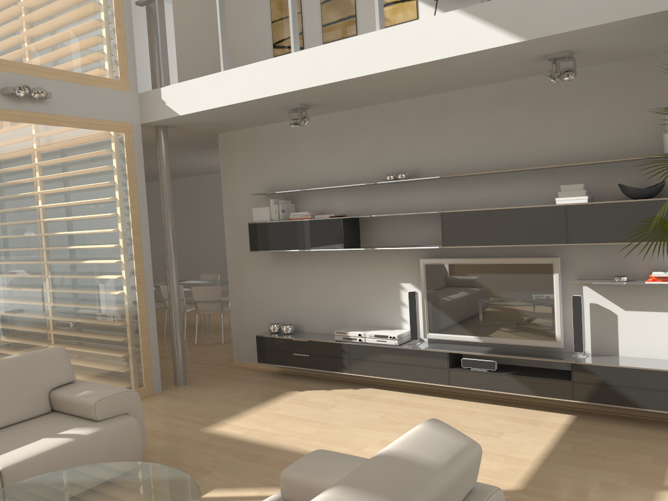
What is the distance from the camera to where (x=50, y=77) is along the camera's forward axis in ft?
16.8

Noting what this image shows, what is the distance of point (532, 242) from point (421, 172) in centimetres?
128

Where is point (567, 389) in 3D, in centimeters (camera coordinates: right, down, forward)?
(179, 107, 454)

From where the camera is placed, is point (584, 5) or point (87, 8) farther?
point (87, 8)

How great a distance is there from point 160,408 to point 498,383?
120 inches

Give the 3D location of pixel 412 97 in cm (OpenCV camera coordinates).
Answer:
(71, -138, 534)

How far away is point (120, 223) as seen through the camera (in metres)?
5.68

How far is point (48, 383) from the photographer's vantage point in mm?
4140

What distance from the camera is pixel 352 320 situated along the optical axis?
597 cm

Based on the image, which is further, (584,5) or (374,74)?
(374,74)

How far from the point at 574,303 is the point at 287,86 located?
9.36 feet

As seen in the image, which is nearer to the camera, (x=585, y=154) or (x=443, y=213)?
(x=585, y=154)

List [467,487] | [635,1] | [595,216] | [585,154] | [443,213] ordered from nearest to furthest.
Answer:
[467,487], [635,1], [595,216], [585,154], [443,213]

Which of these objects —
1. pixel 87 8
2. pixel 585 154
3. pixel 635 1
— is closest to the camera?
pixel 635 1

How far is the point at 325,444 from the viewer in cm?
436

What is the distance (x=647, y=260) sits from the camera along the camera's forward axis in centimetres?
442

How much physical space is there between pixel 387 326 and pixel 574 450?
2162 millimetres

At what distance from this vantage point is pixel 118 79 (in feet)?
18.7

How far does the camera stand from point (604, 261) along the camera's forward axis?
15.1ft

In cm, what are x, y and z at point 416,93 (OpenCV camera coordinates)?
(72, -137, 520)

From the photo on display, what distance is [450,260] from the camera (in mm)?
5216

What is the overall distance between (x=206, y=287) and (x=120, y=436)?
14.6ft

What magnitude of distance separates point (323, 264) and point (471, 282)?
1.64 metres
